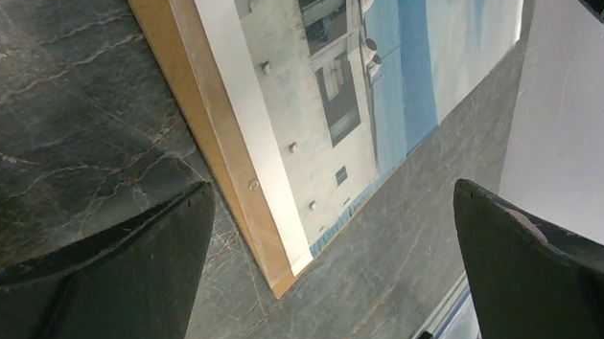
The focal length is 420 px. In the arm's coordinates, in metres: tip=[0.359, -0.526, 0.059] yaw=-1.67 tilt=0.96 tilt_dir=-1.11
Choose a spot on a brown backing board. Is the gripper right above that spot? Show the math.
Brown backing board: pixel (183, 61)
Where the gripper would land: (259, 159)
Offset right in the image ≈ -0.027 m
Offset up in the image ≈ 0.047 m
Image right, in the arm's axes = (cos(yaw), sin(yaw)) = (cos(-1.67), sin(-1.67)) = (-0.099, -0.995)
Image up, in the arm's axes = (-sin(yaw), cos(yaw)) = (0.995, -0.099)
Move = offset right × image right + offset up × image up = -0.027 × (-0.099, -0.995) + 0.047 × (0.995, -0.099) = (0.049, 0.022) m
Goal = tip + move = (0.359, -0.526) + (0.049, 0.022) = (0.408, -0.504) m
Length of the move = √(0.049² + 0.022²) = 0.054 m
Lined up (within 0.02 m)? 0.054 ≥ 0.02, so no
